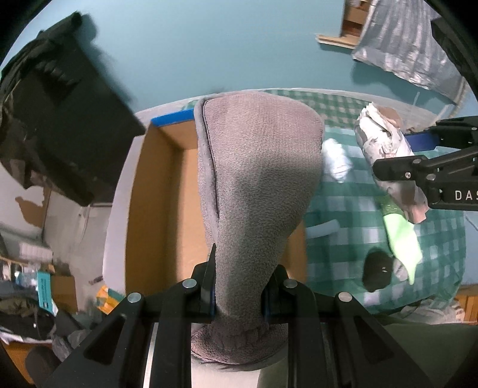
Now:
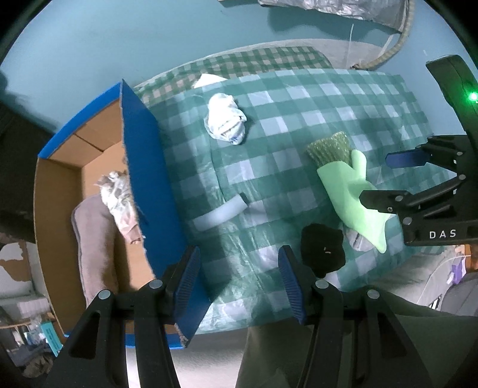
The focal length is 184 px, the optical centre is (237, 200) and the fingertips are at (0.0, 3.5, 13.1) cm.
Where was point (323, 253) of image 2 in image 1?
[380, 272]
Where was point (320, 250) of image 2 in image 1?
[379, 269]
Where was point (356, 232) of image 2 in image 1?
[400, 263]
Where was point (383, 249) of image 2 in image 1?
[412, 282]
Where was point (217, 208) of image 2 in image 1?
[319, 225]
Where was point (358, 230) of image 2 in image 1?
[402, 261]
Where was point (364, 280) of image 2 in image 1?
[394, 304]
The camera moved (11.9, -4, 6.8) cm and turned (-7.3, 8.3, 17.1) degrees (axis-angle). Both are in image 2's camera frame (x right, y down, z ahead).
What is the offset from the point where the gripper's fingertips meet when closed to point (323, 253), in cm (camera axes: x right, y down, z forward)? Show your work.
Same point in image 1: (380, 272)
Lens distortion: too large to triangulate
Depth ≈ 17.3 cm
Right of the camera ≈ 9.0 cm
Down from the camera ≈ 5.6 cm
Offset = (right, down, depth) − fingertips = (9.0, 5.6, 17.3) − (0.0, 3.5, 13.1) = (9.0, 2.1, 4.2) cm
Would the fingertips close on that exact spot? no
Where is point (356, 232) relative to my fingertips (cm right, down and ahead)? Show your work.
Same point in image 1: (400, 263)
Lens distortion: noticeable, but triangulation still works here
Corrected for the turn = (400, 263) rotated by (7.3, -8.3, -17.1) degrees = (362, 193)
Shift in y = 193 − 232 = -39 px
Pixels from centre = 193 − 200 = -7 px
Depth = (focal length × move down − pixels from centre × move ahead) ÷ shift = (184 × (-4) − (-7) × 6.8) ÷ (-39) = (-736 − (-47.6)) ÷ (-39) = -688.4 ÷ (-39) = 17.7 cm
Right of the camera ≈ 13.7 cm
Down from the camera ≈ 3.6 cm
Offset = (right, down, depth) − fingertips = (13.7, 3.6, 17.7) − (0.0, 3.5, 13.1) = (13.7, 0.1, 4.6) cm
Would the fingertips close on that exact spot? no
